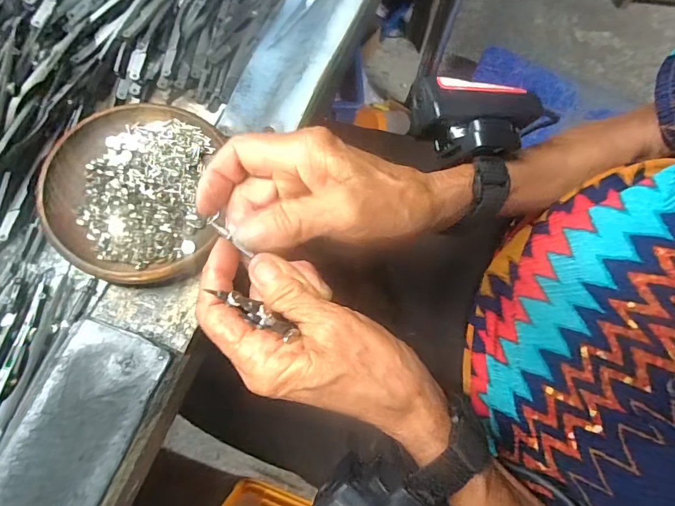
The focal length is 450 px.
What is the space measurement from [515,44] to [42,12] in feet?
3.960

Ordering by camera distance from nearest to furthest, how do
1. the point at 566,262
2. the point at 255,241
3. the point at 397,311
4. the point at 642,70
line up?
1. the point at 255,241
2. the point at 566,262
3. the point at 397,311
4. the point at 642,70

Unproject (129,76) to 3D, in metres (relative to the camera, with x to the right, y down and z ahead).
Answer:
(-0.138, -0.117, 0.297)

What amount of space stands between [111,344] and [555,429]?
249 mm

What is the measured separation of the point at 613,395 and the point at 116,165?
305 mm

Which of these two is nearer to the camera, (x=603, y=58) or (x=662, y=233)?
(x=662, y=233)

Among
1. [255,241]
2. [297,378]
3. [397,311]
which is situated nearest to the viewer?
[297,378]

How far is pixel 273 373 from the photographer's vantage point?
0.194 meters

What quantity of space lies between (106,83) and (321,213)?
207mm

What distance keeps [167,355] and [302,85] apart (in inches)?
7.89

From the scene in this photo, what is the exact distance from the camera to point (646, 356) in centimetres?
21.9

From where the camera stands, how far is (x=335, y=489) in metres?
0.205

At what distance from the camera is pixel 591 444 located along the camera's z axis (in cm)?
22.2

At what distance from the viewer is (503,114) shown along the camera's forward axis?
24.6 centimetres

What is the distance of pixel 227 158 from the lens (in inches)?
9.00

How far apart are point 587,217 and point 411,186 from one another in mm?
108

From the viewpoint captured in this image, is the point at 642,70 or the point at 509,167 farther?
the point at 642,70

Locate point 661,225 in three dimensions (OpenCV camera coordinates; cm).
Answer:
(16.4, -1.4, 22.5)

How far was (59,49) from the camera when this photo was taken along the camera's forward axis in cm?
27.3

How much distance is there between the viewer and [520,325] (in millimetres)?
285

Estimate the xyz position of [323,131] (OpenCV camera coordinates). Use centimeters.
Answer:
(-0.7, -6.1, 22.2)

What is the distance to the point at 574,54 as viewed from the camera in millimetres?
1190

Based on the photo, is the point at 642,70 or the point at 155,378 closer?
the point at 155,378
